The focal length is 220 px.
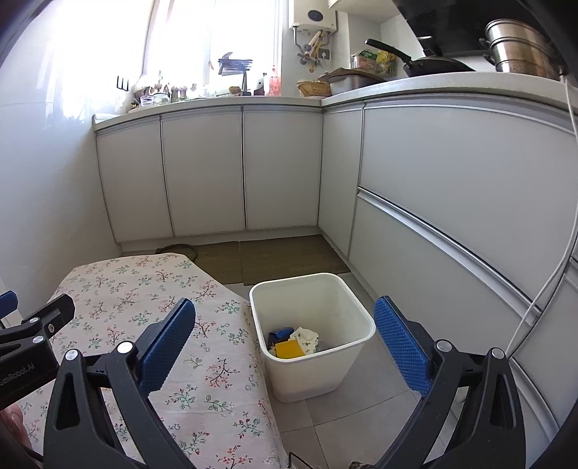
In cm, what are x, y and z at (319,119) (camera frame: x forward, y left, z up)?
(100.3, -17.7, 59.8)

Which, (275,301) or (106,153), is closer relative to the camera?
(275,301)

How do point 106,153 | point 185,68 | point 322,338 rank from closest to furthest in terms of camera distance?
point 322,338 < point 106,153 < point 185,68

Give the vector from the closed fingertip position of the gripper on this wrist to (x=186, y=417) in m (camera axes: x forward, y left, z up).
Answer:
(0.085, 0.138, -0.215)

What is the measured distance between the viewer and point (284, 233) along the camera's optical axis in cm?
126.8

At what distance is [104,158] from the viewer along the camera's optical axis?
32.46 inches

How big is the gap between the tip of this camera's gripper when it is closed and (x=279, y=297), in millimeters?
412

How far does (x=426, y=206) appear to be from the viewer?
0.467m

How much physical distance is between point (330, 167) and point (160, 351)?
1.052 metres

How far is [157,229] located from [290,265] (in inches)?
29.11

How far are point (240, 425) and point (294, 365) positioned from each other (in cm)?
14.8

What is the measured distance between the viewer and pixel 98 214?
2.818 ft

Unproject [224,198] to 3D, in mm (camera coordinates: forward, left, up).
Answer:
(1086, 301, 201)

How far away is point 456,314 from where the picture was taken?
37.1 centimetres

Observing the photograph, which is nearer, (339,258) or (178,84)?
(339,258)

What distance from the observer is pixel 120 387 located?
0.042 m

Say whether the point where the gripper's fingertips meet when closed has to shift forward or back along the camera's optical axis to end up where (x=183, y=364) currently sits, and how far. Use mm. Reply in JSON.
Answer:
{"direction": "forward", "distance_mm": 172}

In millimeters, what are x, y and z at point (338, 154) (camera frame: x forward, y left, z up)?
(912, -235, 369)

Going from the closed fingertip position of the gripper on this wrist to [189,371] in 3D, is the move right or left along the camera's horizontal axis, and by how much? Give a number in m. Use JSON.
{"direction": "left", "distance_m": 0.154}

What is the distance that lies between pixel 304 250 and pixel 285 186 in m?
0.350

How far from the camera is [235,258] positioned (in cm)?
109.9

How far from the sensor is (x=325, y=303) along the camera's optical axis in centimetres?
55.9

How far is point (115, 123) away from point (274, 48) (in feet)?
4.088

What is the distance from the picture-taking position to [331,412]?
1.417ft

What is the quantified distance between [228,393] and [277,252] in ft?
2.960

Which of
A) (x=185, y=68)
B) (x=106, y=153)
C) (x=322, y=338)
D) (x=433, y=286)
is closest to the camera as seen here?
(x=433, y=286)

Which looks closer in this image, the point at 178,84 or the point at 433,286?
the point at 433,286
